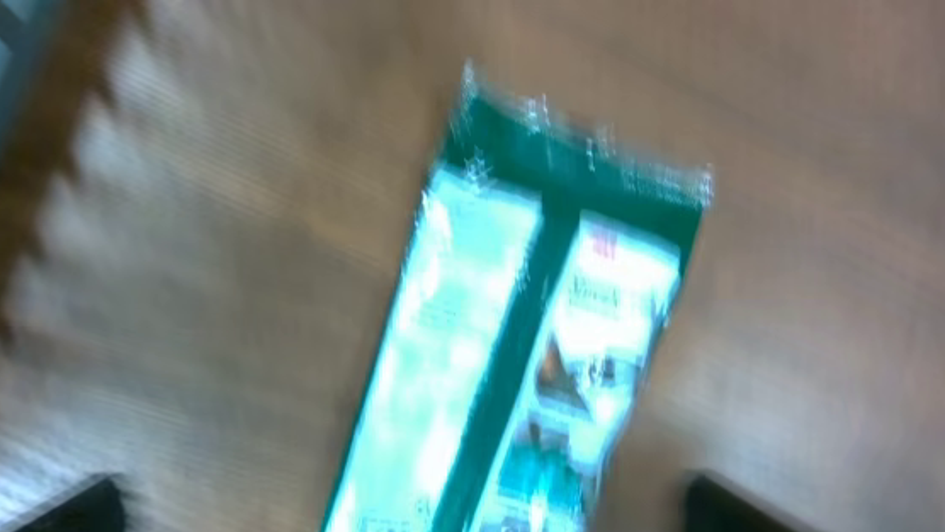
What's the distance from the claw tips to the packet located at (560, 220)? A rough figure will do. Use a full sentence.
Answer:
The separation between the fingertips and the packet located at (560, 220) measures 19 cm.
